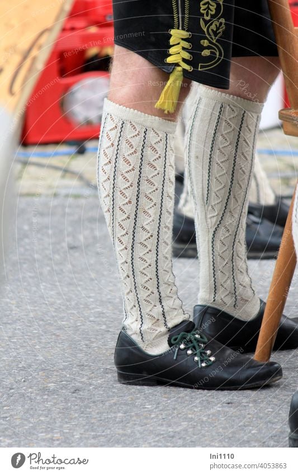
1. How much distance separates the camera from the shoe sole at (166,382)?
Estimated at 1.85 metres.
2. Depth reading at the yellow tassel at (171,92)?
The depth is 1.72 metres.
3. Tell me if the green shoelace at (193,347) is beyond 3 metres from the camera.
Nope
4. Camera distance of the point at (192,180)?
About 1.99 metres from the camera.
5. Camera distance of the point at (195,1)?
Close to 1.68 metres.
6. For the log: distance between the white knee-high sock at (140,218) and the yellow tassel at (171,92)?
Looks like 0.22 metres.
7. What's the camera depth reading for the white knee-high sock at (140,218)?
Roughly 1.78 metres.
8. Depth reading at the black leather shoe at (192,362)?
The depth is 1.83 metres.
